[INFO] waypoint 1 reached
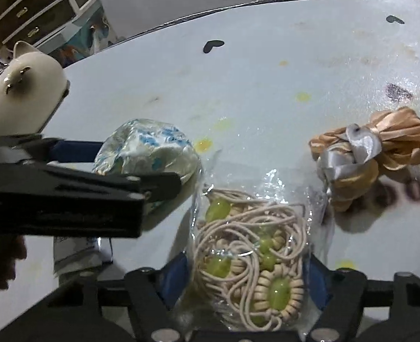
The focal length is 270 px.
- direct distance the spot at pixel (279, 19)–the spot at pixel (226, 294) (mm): 345
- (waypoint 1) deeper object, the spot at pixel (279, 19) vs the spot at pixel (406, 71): spot at pixel (279, 19)
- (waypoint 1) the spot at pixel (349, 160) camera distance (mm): 145
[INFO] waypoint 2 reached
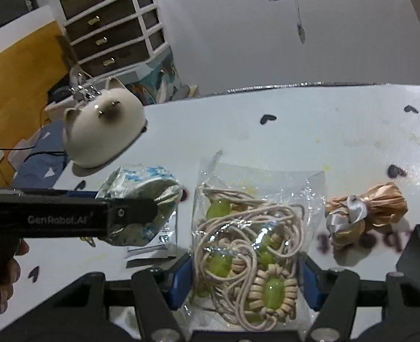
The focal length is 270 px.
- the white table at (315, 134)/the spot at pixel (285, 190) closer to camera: spot at pixel (285, 190)
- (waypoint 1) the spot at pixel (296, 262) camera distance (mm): 117
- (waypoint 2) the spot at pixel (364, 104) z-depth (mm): 407
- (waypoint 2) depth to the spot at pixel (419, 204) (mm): 243
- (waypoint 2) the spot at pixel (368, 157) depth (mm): 319
